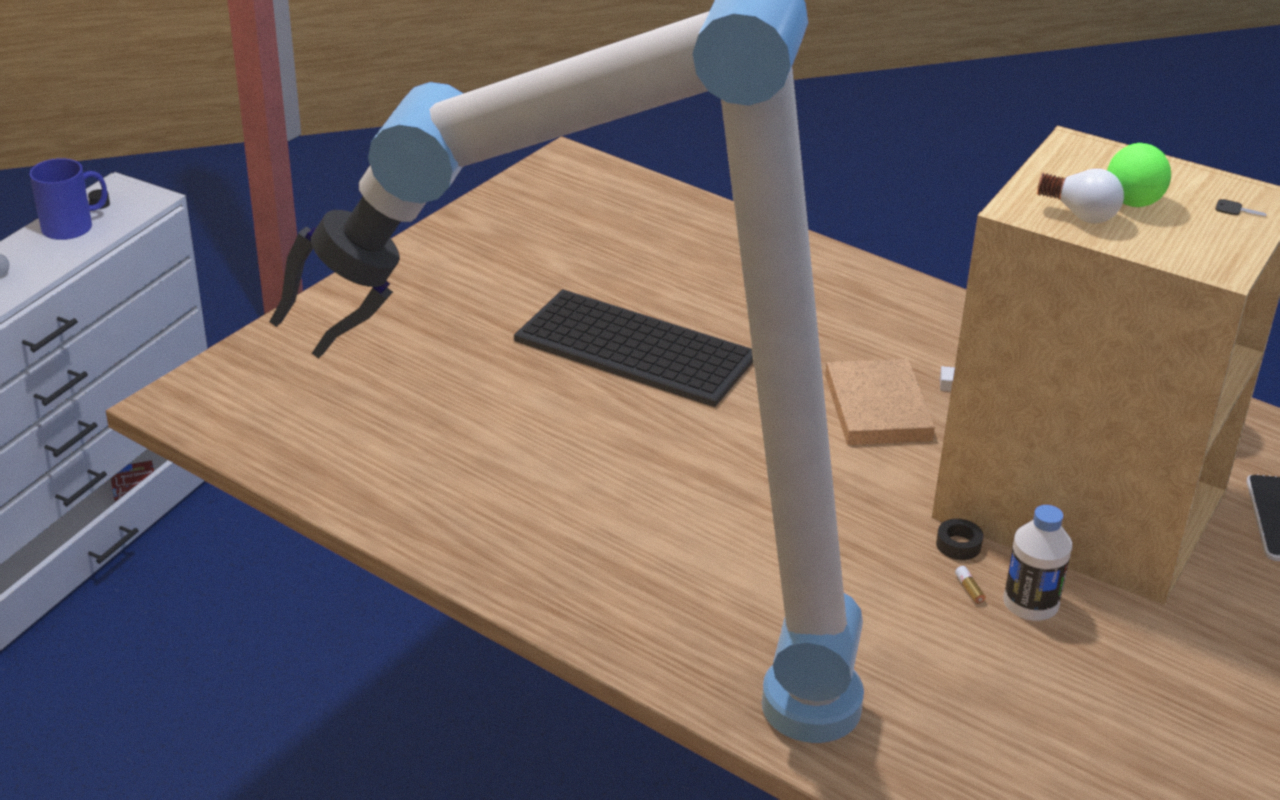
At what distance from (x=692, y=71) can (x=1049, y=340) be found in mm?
642

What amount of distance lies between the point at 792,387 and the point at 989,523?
57.4 centimetres

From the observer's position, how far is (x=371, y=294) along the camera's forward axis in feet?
5.68

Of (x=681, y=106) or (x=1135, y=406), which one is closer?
(x=1135, y=406)

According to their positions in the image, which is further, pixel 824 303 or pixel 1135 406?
pixel 824 303

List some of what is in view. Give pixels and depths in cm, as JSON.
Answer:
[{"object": "bottle", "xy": [1038, 566], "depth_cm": 197.8}, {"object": "battery", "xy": [970, 585], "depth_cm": 204.8}]

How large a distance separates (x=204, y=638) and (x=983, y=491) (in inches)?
65.04

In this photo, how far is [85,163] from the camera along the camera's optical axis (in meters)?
4.59

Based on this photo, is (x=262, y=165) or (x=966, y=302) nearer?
(x=966, y=302)

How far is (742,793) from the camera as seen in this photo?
2965 millimetres

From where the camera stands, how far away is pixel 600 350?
2.40 m

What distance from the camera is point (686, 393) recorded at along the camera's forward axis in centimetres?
233.8

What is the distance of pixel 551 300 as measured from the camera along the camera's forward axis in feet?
8.19

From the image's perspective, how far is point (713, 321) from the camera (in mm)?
2490

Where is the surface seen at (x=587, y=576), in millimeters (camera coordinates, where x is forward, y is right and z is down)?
(2065, -60, 200)

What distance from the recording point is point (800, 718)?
6.069 feet

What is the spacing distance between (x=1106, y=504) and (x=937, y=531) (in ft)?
0.66

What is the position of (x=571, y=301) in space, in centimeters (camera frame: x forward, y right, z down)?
(249.4, -9.4, -13.5)
